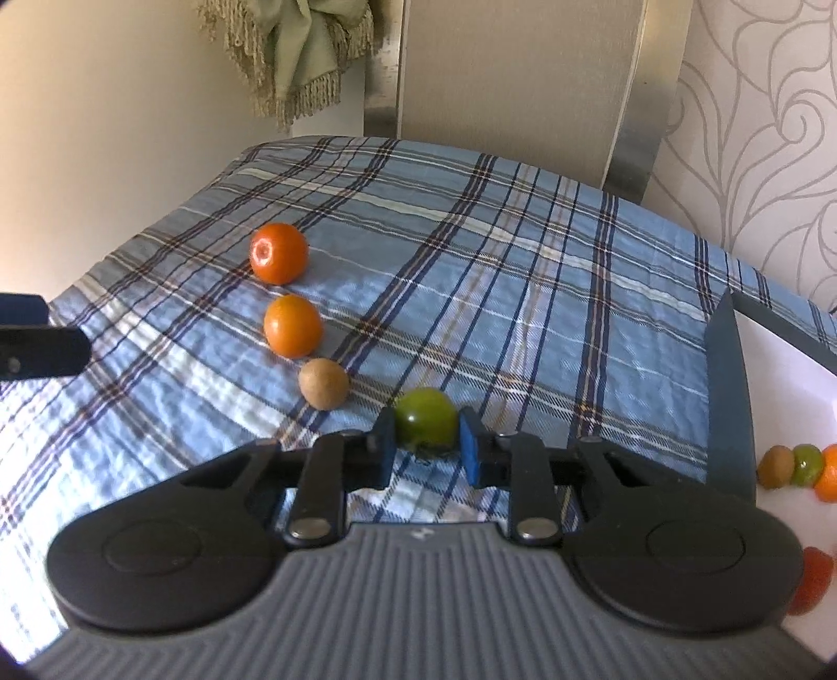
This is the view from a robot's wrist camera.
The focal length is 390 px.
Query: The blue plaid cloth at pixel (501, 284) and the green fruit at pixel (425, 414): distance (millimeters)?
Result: 141
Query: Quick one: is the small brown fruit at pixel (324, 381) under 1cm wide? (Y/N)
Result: N
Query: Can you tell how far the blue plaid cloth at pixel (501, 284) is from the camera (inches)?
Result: 10.0
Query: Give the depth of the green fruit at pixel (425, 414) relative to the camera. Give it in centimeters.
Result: 13.5
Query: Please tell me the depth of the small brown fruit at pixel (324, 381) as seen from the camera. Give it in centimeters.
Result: 16.5
